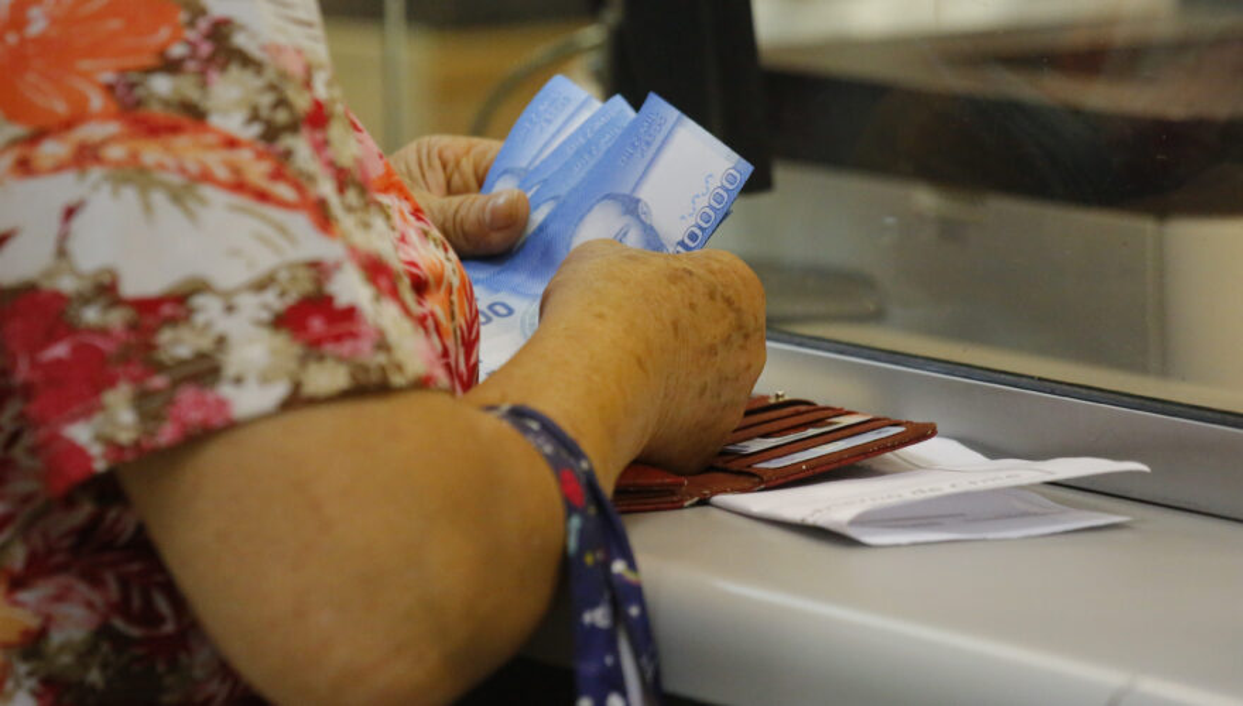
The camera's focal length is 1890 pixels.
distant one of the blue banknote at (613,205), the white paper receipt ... the blue banknote
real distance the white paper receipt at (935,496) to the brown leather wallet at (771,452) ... 93mm
